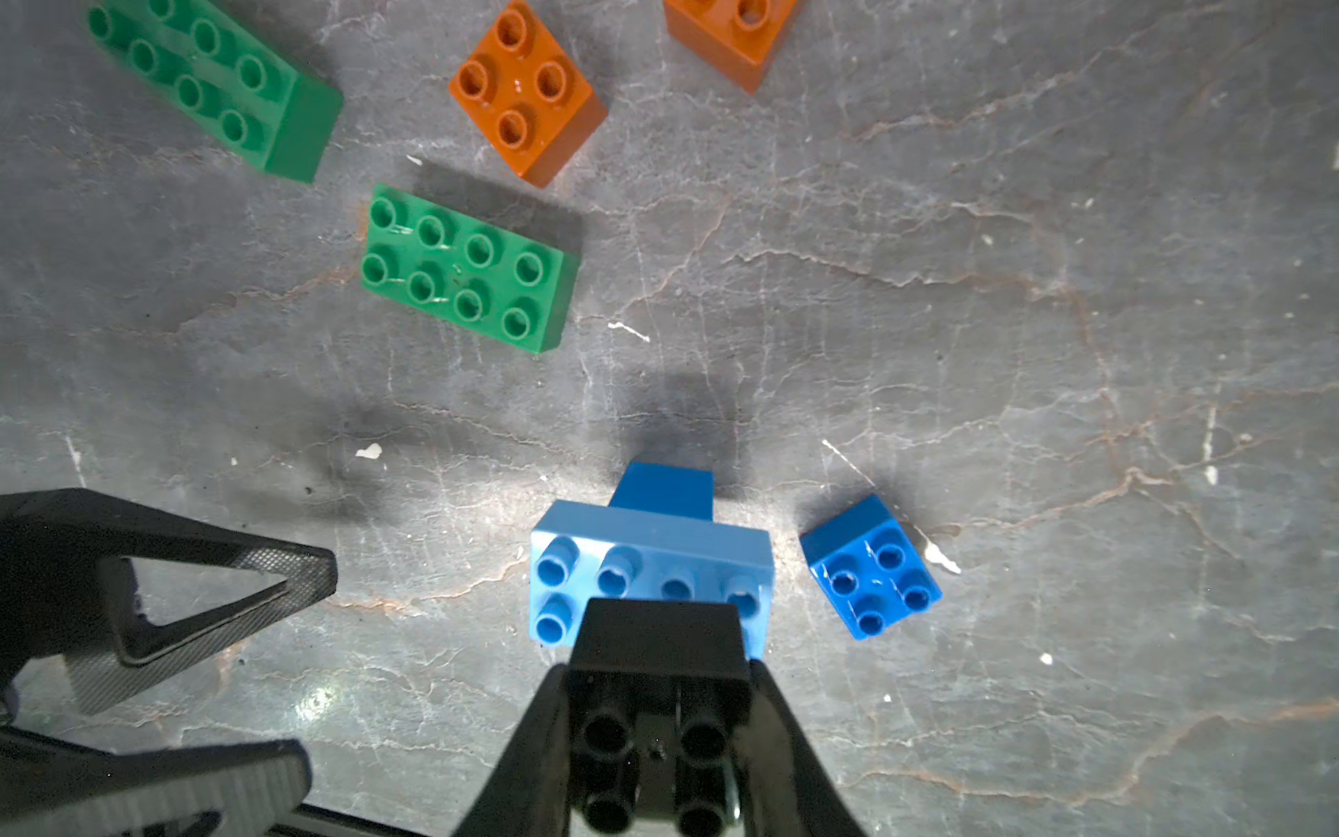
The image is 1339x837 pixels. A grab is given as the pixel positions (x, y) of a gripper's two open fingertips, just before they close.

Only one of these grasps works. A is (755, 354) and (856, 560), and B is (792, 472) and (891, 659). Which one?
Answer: B

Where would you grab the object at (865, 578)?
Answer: [[796, 596], [933, 516]]

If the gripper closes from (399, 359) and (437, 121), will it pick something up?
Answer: Yes

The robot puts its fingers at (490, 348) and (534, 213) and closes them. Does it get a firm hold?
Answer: Yes

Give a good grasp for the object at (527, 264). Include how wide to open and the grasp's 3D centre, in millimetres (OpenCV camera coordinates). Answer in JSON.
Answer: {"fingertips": [[478, 347], [514, 202]], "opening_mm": 48, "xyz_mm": [-55, -44, 161]}

